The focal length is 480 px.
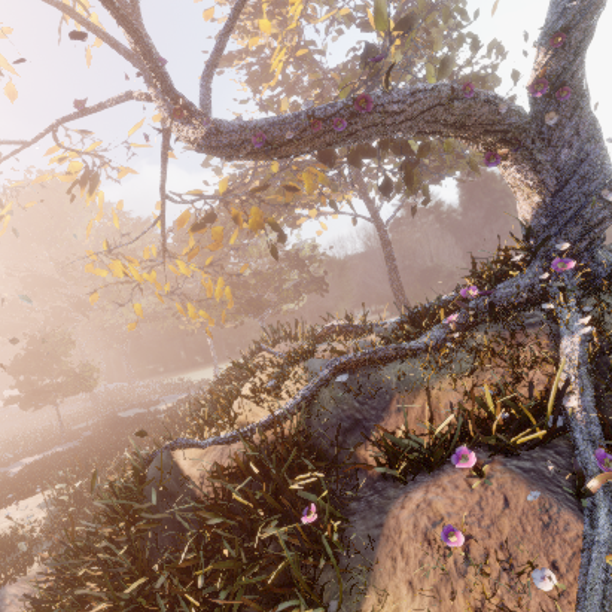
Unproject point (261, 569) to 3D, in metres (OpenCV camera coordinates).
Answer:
(-0.72, 4.06, 7.16)

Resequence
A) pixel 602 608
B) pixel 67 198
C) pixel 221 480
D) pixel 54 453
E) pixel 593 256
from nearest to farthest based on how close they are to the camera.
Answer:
1. pixel 602 608
2. pixel 221 480
3. pixel 593 256
4. pixel 54 453
5. pixel 67 198

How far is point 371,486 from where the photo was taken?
320 inches

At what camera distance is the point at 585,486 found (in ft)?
20.7

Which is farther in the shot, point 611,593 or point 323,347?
point 323,347

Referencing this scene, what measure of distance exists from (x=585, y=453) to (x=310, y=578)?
405cm

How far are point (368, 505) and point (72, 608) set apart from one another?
685cm

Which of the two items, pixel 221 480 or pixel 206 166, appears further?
pixel 206 166

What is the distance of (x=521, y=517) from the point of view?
609 centimetres

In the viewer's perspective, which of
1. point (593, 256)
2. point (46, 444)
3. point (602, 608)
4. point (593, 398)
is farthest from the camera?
point (46, 444)

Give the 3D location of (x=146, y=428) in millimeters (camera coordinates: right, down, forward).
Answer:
(-10040, 7657, 28524)

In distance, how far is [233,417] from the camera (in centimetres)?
1115

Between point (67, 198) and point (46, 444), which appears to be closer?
point (46, 444)

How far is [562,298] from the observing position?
968 cm

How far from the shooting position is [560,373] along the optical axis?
23.6 feet

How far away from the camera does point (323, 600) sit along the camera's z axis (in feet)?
21.3

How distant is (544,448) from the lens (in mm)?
7068

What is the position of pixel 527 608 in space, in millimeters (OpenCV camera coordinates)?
(2360, 3283, 5375)

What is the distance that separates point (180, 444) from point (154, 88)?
32.1 ft

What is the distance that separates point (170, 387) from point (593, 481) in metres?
67.9

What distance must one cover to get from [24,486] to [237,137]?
71.9 ft

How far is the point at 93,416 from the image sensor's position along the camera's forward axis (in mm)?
48869

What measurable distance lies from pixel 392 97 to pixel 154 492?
9.43m
